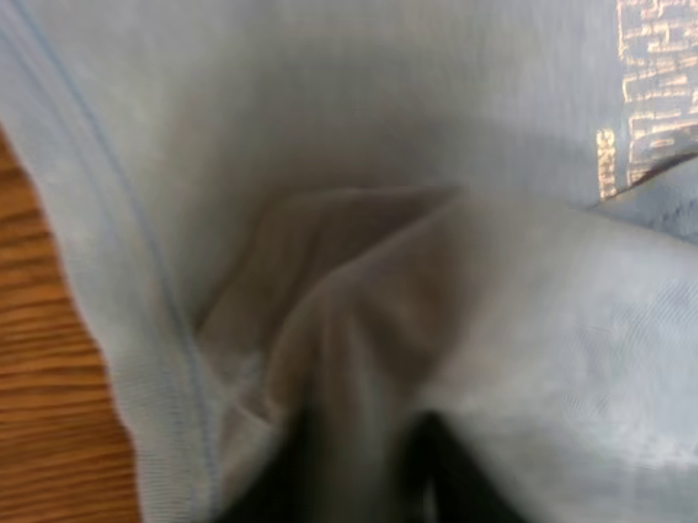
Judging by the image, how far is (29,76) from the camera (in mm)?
113

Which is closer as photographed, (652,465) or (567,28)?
(567,28)

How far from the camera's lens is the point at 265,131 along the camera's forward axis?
112 mm

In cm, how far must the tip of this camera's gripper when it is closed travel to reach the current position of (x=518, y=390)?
4.6

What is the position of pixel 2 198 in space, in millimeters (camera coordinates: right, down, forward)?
(-86, -16, 122)

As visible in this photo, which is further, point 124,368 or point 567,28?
point 124,368

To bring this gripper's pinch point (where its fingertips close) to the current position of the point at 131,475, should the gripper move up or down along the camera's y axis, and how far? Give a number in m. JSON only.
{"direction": "down", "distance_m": 0.029}

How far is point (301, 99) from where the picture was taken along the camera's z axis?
0.357 ft

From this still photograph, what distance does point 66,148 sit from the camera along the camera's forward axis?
0.383ft

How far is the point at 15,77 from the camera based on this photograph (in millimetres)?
113

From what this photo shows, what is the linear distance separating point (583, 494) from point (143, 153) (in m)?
0.147

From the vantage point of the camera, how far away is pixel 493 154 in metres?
0.108

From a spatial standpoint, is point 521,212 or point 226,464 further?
point 226,464

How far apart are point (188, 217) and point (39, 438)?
81mm

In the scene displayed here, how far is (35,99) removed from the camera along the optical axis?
0.375 ft

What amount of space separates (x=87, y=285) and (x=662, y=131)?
14.5 cm

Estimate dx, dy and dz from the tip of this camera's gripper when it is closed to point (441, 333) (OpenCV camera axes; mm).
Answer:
(18, -16, 22)

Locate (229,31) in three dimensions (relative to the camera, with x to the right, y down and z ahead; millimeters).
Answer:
(-27, -51, 107)

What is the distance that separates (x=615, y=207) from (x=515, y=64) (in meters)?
0.041

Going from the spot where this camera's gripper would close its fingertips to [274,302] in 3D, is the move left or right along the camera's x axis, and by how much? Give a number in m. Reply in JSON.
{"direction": "left", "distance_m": 0.024}

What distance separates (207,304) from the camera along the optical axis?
12.4 cm

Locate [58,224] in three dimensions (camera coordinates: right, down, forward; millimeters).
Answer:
(-72, -9, 122)

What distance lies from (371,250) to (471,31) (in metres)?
0.054

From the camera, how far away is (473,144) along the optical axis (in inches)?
4.24
